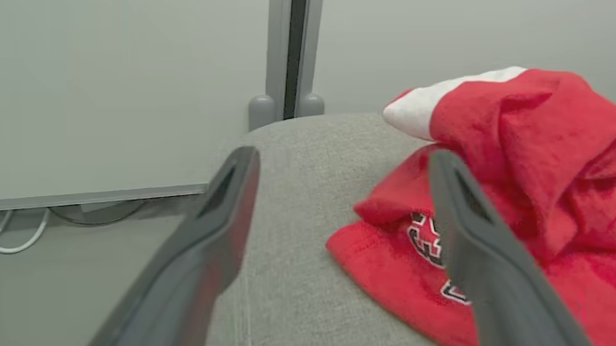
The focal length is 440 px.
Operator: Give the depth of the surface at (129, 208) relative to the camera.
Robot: I'd say 799 mm.
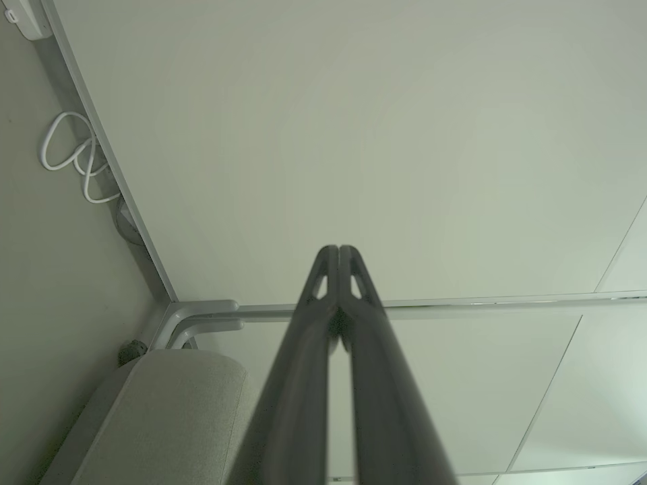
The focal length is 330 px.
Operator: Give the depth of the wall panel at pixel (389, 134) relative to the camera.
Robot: I'd say 653 mm.
